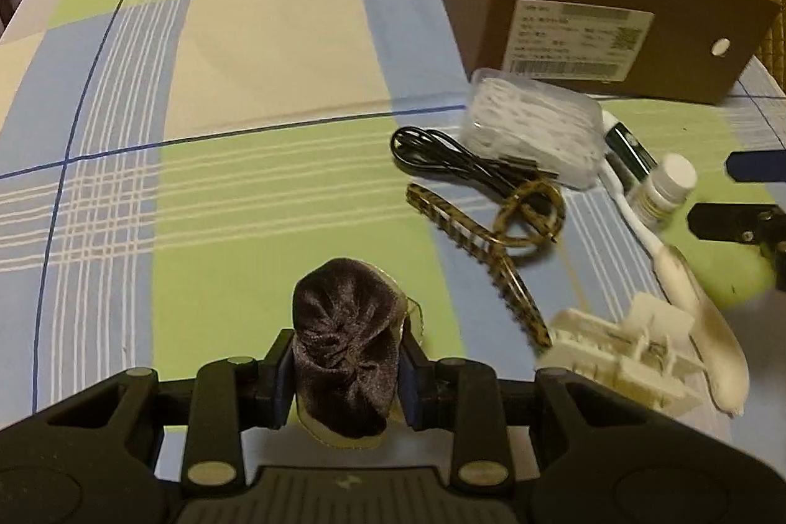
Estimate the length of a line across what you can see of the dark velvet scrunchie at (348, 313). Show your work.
True span ≈ 5.2 cm
Opposite edges: (333, 431), (354, 260)
Span in pixels = √((354 - 333)² + (431 - 260)²) = 172 px
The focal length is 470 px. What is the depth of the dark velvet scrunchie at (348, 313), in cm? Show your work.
Distance = focal length × true span / span in pixels = 470 × 5.2 / 172 = 14.2 cm
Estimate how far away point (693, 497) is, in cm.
4.4
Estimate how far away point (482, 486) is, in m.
0.057
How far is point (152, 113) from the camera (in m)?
0.285
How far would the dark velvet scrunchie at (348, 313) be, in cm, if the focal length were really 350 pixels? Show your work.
Distance = focal length × true span / span in pixels = 350 × 5.2 / 172 = 10.6 cm
